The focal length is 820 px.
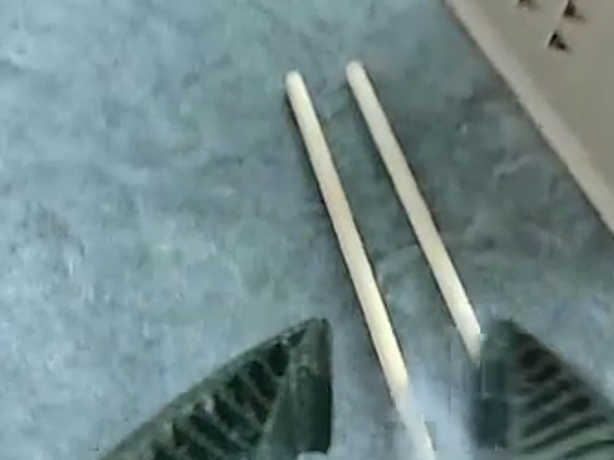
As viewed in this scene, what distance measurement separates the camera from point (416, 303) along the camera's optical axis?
229 mm

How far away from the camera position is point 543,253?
0.767 ft

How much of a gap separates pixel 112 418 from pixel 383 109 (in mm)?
114

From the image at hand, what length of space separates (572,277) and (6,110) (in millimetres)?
170

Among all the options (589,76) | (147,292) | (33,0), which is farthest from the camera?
(33,0)

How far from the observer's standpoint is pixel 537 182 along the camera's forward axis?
240mm

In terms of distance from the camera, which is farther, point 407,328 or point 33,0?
point 33,0

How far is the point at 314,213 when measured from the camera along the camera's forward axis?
0.778 feet

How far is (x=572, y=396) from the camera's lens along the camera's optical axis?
10.8cm

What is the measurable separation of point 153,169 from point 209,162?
1.6cm

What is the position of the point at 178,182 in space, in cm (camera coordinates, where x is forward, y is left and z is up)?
(24.0, 3.6, 1.4)

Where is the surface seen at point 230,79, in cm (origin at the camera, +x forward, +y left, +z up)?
(24.8, 2.3, 4.5)

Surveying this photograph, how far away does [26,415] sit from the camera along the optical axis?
0.729 feet

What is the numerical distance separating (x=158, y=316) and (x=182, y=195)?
0.04 meters

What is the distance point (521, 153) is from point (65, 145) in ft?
0.44

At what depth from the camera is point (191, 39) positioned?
25.2cm

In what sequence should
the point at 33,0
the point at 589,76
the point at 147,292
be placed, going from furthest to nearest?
the point at 33,0 > the point at 147,292 > the point at 589,76

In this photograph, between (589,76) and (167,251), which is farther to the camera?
(167,251)

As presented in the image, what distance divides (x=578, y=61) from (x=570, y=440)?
0.14m

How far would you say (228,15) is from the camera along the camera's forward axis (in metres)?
0.25

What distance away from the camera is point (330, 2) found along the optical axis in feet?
0.84

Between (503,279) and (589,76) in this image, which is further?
(503,279)

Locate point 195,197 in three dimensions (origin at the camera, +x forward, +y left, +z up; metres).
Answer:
(0.238, 0.032, 0.009)
